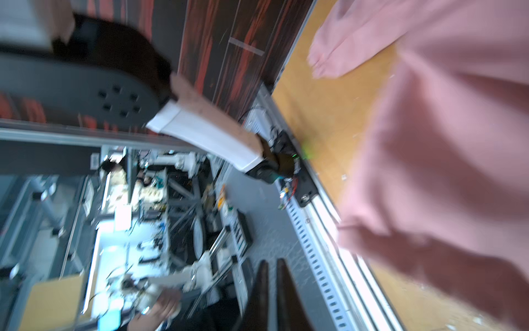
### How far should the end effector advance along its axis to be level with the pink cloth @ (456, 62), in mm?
206 mm.

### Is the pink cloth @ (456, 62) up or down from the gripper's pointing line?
Up.

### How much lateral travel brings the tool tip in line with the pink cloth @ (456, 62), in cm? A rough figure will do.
Right: 25 cm.

